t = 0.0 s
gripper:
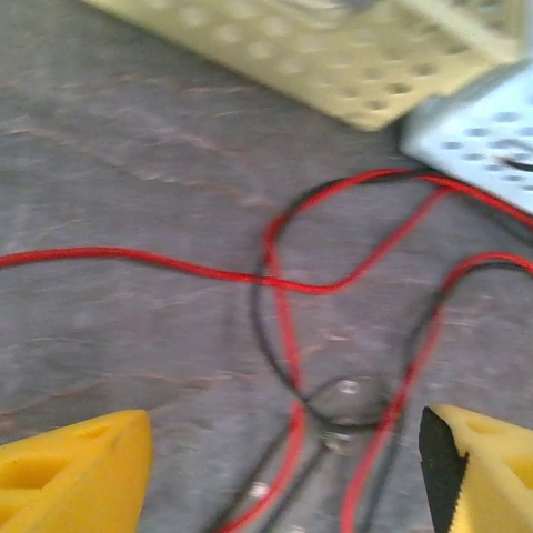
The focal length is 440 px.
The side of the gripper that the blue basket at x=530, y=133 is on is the right.
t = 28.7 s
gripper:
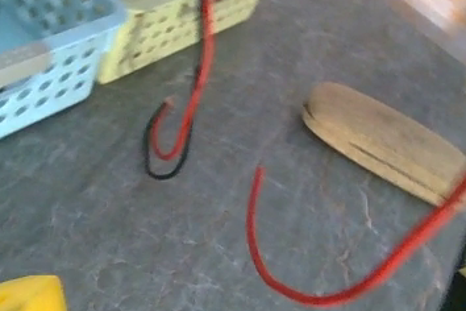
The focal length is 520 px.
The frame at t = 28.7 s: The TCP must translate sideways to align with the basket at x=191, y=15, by 5.2 cm to the left.
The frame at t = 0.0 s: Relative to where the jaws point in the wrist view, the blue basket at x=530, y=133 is 4.2 cm up.
